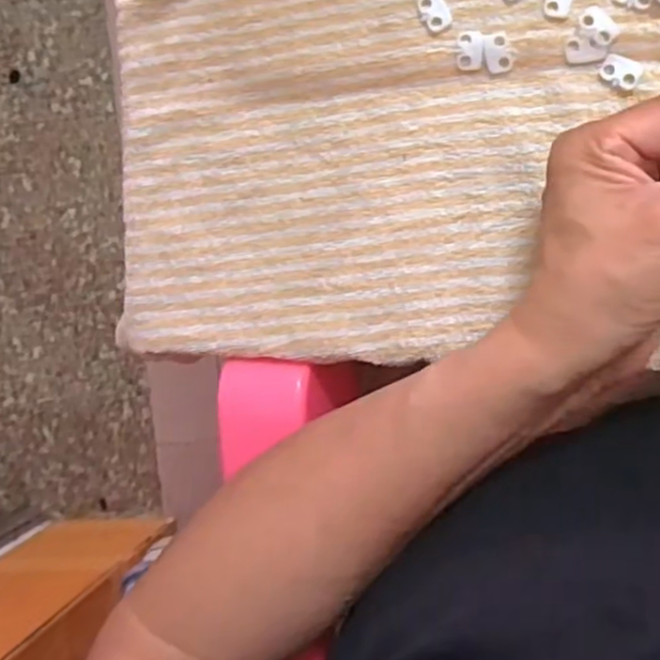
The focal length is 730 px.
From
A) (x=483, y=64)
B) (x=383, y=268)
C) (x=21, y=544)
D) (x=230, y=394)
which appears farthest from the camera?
(x=21, y=544)

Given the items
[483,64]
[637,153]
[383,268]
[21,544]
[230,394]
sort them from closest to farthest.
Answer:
[637,153] → [483,64] → [383,268] → [230,394] → [21,544]

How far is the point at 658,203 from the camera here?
0.248 metres

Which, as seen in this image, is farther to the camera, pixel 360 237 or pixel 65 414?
pixel 65 414

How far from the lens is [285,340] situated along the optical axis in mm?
379

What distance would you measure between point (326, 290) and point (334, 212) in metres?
0.039

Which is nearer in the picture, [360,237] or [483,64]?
[483,64]

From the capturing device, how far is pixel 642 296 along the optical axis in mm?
248

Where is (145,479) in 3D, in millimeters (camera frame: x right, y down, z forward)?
(-225, 180, 1009)

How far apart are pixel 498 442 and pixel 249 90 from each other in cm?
20.8

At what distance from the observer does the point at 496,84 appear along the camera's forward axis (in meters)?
0.324

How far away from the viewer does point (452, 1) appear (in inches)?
12.73

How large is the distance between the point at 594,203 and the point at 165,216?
8.81 inches

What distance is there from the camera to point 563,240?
26.1 centimetres

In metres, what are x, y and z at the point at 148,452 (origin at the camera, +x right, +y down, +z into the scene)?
(-0.221, 0.148, 1.002)

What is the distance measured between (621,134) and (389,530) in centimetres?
18.7

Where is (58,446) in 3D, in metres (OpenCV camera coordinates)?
(-0.341, 0.142, 1.045)

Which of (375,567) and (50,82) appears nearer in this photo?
(375,567)

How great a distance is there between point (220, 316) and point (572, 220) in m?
0.194

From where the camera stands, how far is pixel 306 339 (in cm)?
37.6

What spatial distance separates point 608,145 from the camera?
0.262m

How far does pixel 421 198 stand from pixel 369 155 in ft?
0.110

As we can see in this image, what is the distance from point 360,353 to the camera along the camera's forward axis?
0.368 meters
